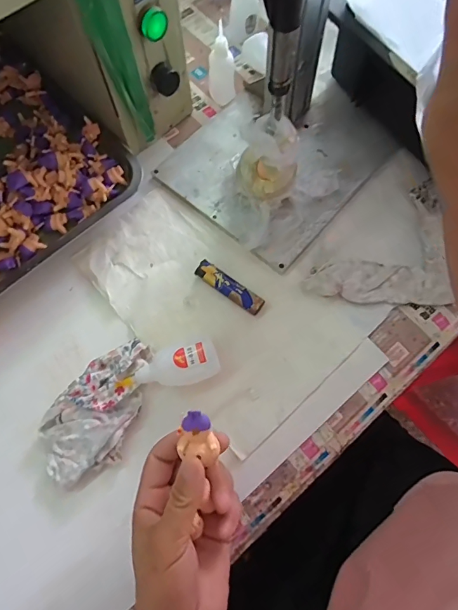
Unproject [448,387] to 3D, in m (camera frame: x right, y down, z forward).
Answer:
(0.551, 0.207, 1.038)

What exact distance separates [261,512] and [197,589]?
0.105 metres

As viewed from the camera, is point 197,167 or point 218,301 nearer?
point 218,301

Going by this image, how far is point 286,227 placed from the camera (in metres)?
0.450

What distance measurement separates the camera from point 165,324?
42.6cm

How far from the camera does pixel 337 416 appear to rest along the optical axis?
40.1cm

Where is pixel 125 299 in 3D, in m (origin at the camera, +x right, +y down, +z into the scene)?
(-0.111, -0.006, 0.441)

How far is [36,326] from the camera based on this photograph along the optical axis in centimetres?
43.7

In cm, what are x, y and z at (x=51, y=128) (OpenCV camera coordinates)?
(-21.0, -20.9, 47.5)

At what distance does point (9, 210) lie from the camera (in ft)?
1.415

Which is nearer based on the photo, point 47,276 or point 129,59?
point 129,59

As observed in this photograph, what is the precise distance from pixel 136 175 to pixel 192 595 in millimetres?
394

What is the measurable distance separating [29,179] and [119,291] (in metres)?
0.152

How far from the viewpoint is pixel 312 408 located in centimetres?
39.9

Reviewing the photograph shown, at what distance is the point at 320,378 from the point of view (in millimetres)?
409

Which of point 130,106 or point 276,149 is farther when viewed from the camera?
point 130,106

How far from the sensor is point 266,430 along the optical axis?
0.391 meters

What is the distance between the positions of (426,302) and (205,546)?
31.0cm

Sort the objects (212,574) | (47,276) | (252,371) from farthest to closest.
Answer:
(47,276) > (252,371) > (212,574)

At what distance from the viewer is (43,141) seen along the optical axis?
1.554ft

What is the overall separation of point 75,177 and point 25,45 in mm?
238

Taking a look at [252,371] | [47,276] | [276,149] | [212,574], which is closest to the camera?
[212,574]

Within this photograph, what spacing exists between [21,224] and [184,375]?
0.240 meters
